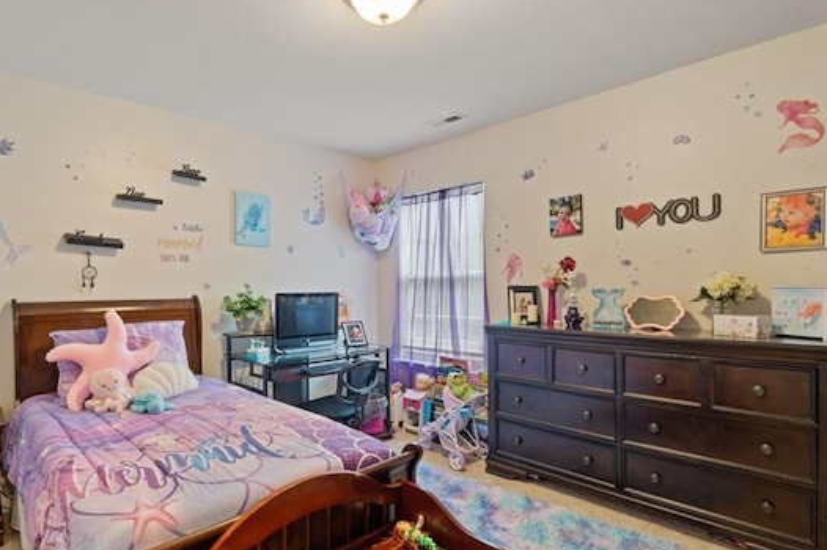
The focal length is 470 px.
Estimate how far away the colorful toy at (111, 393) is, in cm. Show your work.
Edge pixels: (89, 391), (133, 391)
Actual span ≈ 22.8 cm
Span in pixels = 133 − 89 = 44 px
Depth = focal length × actual span ÷ span in pixels = 470 × 22.8 ÷ 44 = 243.5 cm
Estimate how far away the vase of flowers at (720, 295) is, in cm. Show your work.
Edge pixels: (693, 301), (744, 276)
Actual span ≈ 30.2 cm
Span in pixels = √((744 − 693)² + (301 − 276)²) = 57 px
Depth = focal length × actual span ÷ span in pixels = 470 × 30.2 ÷ 57 = 249.0 cm
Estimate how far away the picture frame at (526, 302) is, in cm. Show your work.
Edge pixels: (524, 284), (524, 325)
Actual span ≈ 28.8 cm
Span in pixels = 325 − 284 = 41 px
Depth = focal length × actual span ÷ span in pixels = 470 × 28.8 ÷ 41 = 330.1 cm
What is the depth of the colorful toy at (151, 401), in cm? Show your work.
Edge pixels: (130, 401), (173, 404)
Actual span ≈ 21.7 cm
Span in pixels = √((173 − 130)² + (404 − 401)²) = 43 px
Depth = focal length × actual span ÷ span in pixels = 470 × 21.7 ÷ 43 = 237.2 cm
